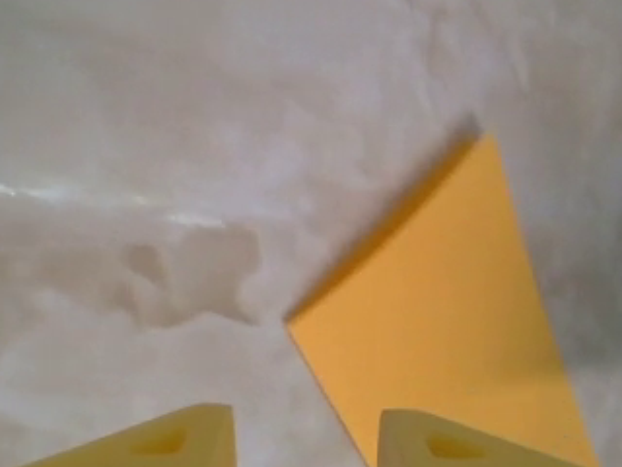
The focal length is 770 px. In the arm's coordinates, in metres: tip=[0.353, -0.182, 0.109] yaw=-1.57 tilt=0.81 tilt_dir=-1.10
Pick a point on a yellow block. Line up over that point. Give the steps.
Yellow block: at (428, 322)
Where the gripper would land: (6, 284)
Error right in the image ~ 0.137 m
Error up in the image ~ -0.037 m
Image right, in the arm's axes = (cos(yaw), sin(yaw)) = (cos(-1.57), sin(-1.57)) = (0.001, -1.000)
Image up, in the arm's axes = (-sin(yaw), cos(yaw)) = (1.000, 0.001)
Move = error right * image right + error up * image up = 0.137 * (0.001, -1.000) + (-0.037) * (1.000, 0.001) = (-0.037, -0.137) m
Goal = tip + move = (0.353, -0.182) + (-0.037, -0.137) = (0.316, -0.319) m
Length of the move = sqrt((-0.037)**2 + (-0.137)**2) = 0.142 m
Lined up before the move (within 0.02 m)? 0.142 >= 0.02, so no
